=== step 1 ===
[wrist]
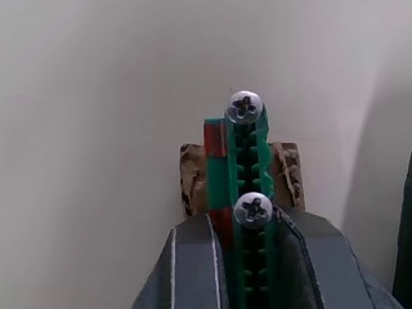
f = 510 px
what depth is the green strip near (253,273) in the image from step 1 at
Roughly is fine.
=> 4 inches
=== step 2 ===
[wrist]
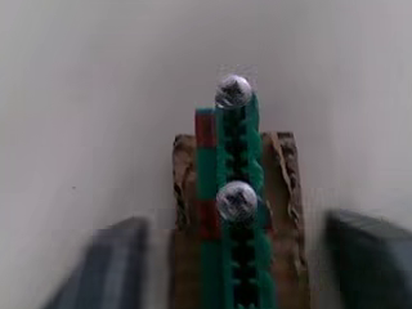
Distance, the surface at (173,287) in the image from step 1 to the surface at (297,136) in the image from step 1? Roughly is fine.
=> 2 inches
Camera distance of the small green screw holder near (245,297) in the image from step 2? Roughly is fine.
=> 3 inches
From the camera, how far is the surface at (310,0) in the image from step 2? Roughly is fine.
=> 5 inches
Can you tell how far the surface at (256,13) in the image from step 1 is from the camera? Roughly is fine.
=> 5 inches
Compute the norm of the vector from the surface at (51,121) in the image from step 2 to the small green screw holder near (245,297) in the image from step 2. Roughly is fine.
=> 2 inches
